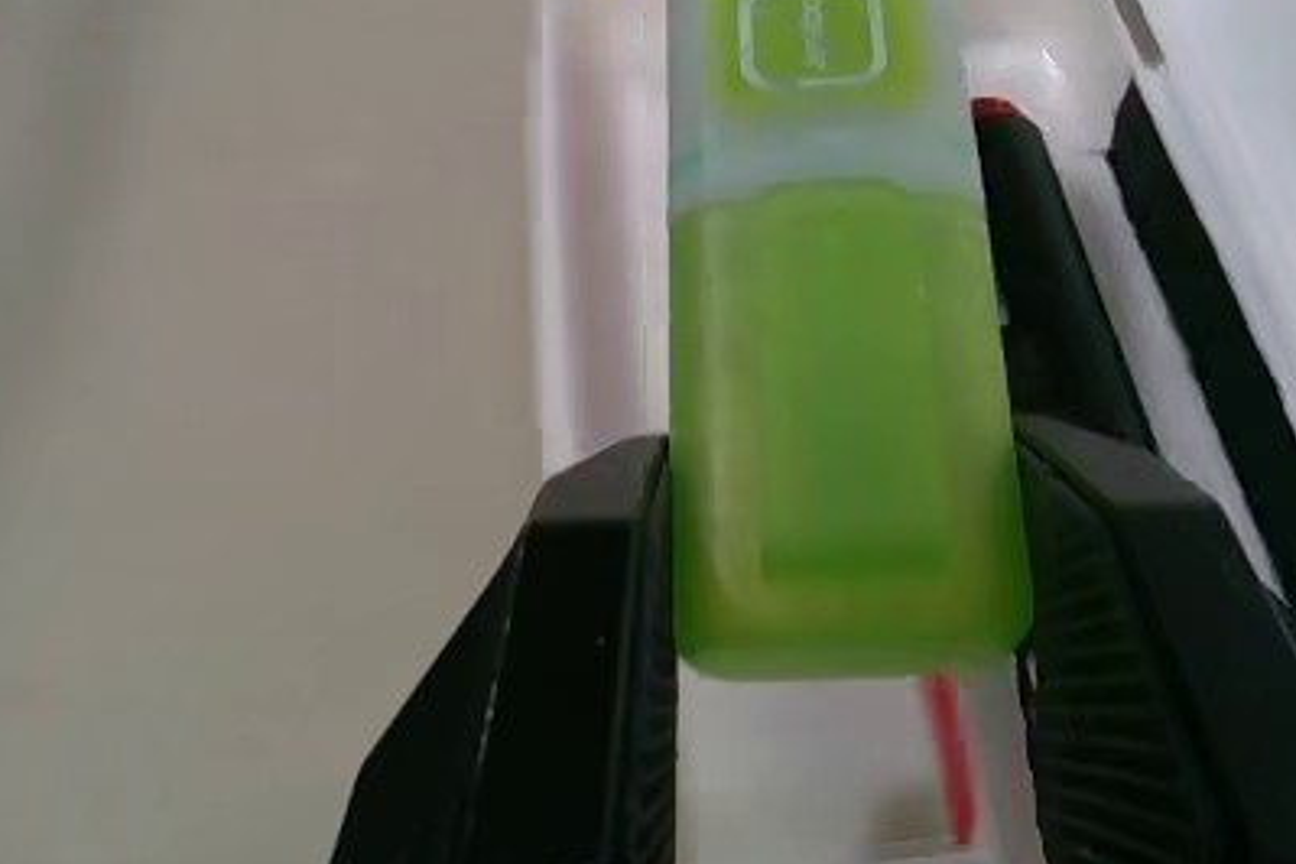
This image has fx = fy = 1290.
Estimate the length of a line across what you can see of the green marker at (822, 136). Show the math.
True size ≈ 2.4 cm
Opposite edges: (674, 138), (969, 136)
Size in the image = √((969 - 674)² + (138 - 136)²) = 295 px
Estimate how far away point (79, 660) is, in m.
0.150
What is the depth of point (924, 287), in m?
0.098
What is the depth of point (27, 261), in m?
0.183
